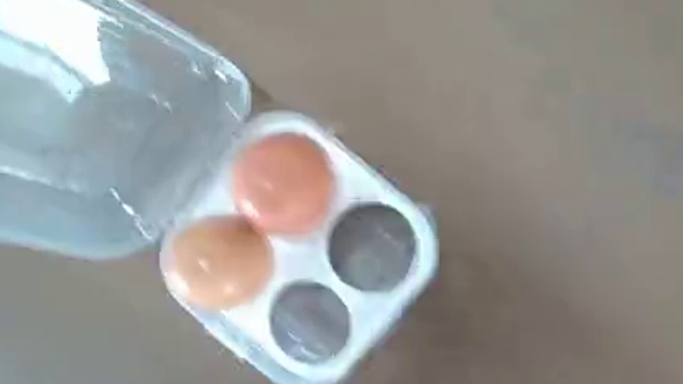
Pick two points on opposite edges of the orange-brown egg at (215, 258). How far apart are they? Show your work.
Actual size ~ 3.9 cm
Edges: (197, 221), (238, 303)
Apparent size = sqrt((238 - 197)**2 + (303 - 221)**2) = 92 px
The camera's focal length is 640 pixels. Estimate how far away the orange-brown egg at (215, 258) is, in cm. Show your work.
Depth = focal length * actual size / apparent size = 640 * 3.9 / 92 = 27.1 cm
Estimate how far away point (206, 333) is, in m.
0.33
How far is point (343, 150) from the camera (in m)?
0.27
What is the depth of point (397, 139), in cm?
30.0
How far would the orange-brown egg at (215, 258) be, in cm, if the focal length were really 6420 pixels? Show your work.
Depth = focal length * actual size / apparent size = 6420 * 3.9 / 92 = 272.2 cm
